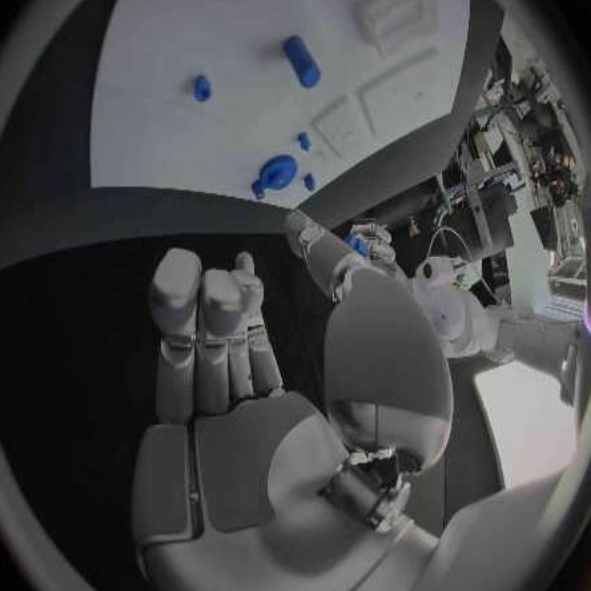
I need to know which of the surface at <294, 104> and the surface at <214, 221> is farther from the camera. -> The surface at <214, 221>.
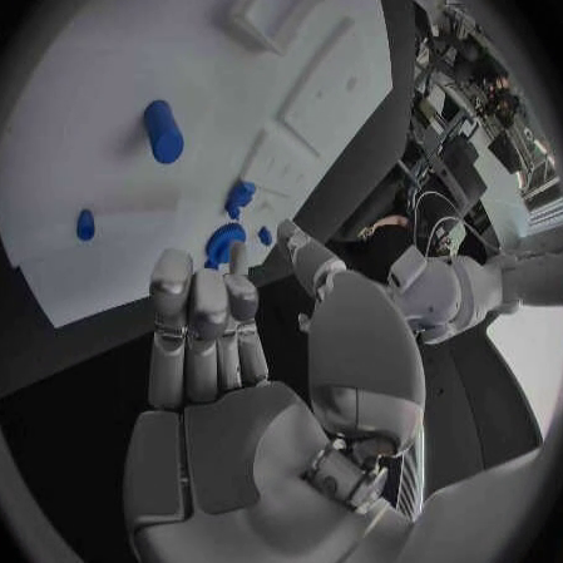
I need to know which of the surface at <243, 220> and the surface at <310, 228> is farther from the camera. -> The surface at <310, 228>.
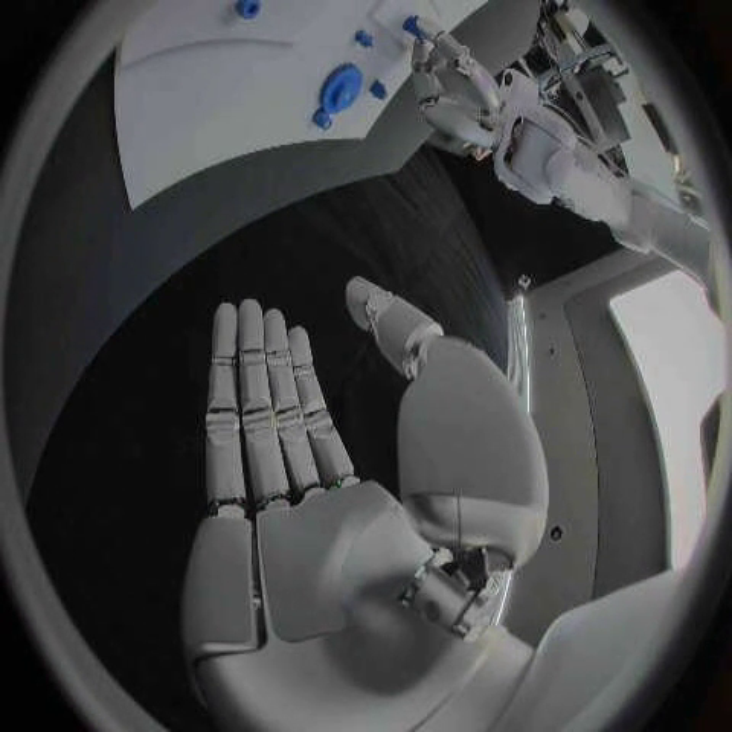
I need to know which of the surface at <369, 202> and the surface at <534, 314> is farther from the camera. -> The surface at <534, 314>.
